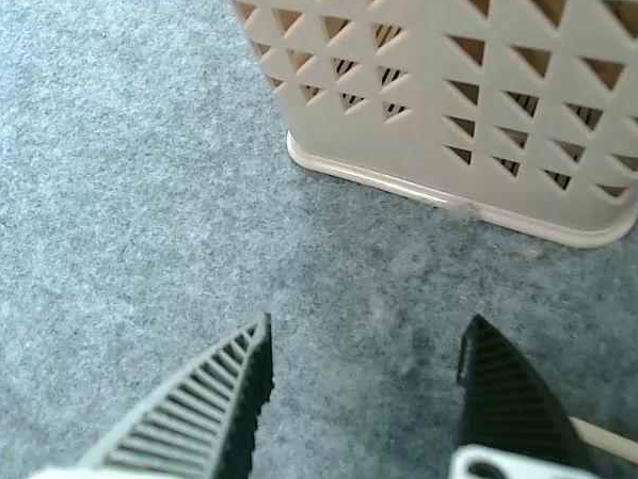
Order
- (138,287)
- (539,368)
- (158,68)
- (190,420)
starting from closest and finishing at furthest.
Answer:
(190,420) < (539,368) < (138,287) < (158,68)

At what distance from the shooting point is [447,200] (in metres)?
0.19

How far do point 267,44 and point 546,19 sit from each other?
0.09 meters

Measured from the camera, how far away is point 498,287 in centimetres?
17.5

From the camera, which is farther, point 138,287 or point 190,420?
point 138,287

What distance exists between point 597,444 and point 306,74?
0.15 meters

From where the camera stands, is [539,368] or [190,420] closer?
[190,420]

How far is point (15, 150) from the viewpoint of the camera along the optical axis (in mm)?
268

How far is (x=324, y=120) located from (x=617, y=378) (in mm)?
132

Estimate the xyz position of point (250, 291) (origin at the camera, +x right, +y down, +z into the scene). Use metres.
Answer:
(-0.028, 0.022, 0.198)

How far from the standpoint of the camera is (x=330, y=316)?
0.18 m

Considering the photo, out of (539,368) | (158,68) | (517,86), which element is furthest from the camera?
(158,68)

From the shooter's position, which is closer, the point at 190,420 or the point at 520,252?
the point at 190,420

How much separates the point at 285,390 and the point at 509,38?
5.25 inches

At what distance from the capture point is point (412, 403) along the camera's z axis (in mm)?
165

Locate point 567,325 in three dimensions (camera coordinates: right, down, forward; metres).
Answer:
(0.085, 0.030, 0.165)

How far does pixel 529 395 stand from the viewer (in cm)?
9.3

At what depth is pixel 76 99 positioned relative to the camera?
0.905ft

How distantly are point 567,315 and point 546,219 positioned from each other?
1.36 inches

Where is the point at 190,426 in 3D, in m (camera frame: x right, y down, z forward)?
(-0.023, 0.034, 0.087)

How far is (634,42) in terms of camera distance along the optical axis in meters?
0.10

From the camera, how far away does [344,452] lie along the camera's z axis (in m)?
0.16
